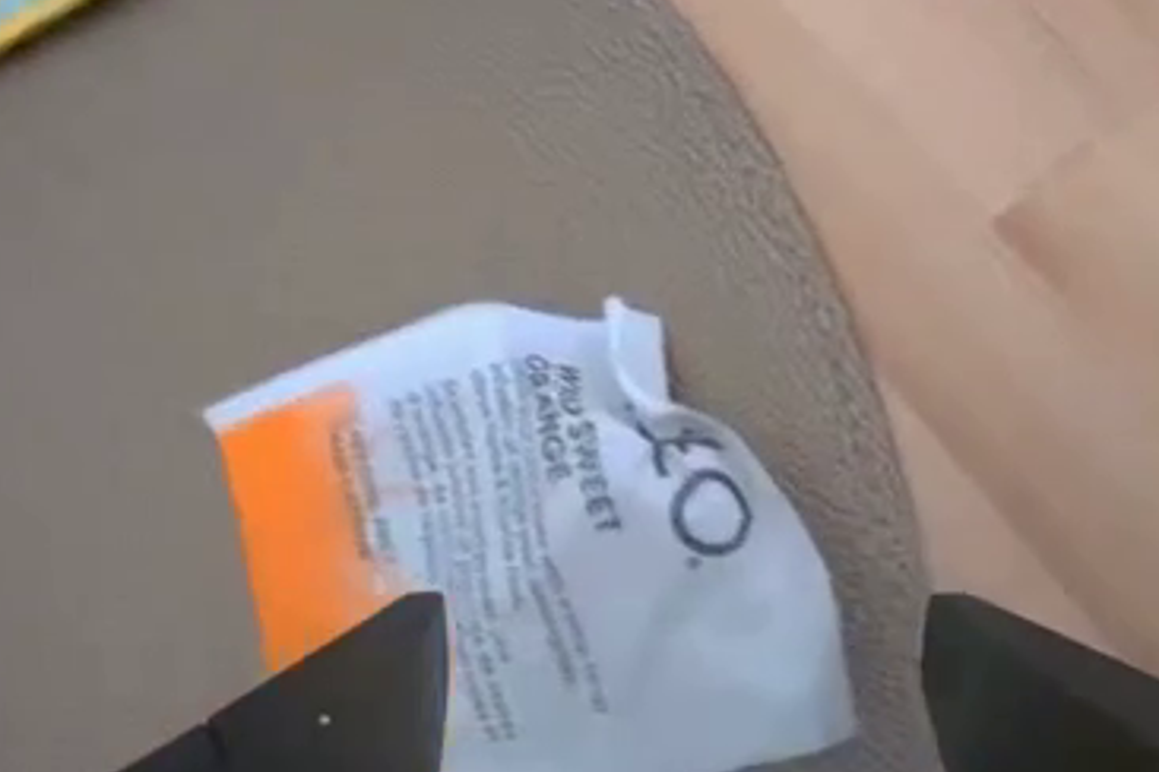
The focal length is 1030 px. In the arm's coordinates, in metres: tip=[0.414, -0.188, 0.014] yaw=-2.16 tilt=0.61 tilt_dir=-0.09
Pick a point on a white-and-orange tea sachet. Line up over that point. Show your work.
White-and-orange tea sachet: pixel (530, 558)
Spot straight below the gripper: (729, 637)
Error right in the image ≈ -0.026 m
Error up in the image ≈ 0.009 m
Image right, in the arm's axes = (cos(yaw), sin(yaw)) = (cos(-2.16), sin(-2.16)) = (-0.556, -0.831)
Image up, in the arm's axes = (-sin(yaw), cos(yaw)) = (0.831, -0.556)
Move = error right × image right + error up × image up = -0.026 × (-0.556, -0.831) + 0.009 × (0.831, -0.556) = (0.022, 0.017) m
Goal = tip + move = (0.414, -0.188) + (0.022, 0.017) = (0.436, -0.171) m
Distance to move = √(0.022² + 0.017²) = 0.028 m
Lined up to begin with (within 0.02 m)? 0.028 ≥ 0.02, so no
